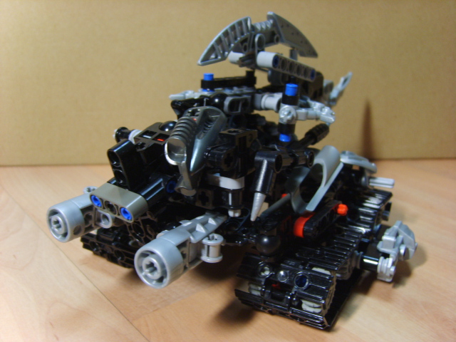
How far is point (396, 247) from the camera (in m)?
0.203
